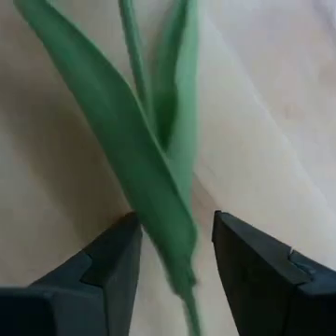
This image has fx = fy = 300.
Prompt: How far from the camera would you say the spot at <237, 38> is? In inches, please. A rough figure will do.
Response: Around 5 inches.

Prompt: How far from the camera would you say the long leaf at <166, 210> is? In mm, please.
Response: Around 114 millimetres.

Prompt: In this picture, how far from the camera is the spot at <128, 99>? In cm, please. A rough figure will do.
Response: Around 10 centimetres.

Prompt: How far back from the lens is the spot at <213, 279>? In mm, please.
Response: Around 129 millimetres.

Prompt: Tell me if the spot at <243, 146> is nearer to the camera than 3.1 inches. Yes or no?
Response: No.

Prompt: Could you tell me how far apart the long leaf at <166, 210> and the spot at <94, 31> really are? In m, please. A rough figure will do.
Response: Around 0.07 metres.

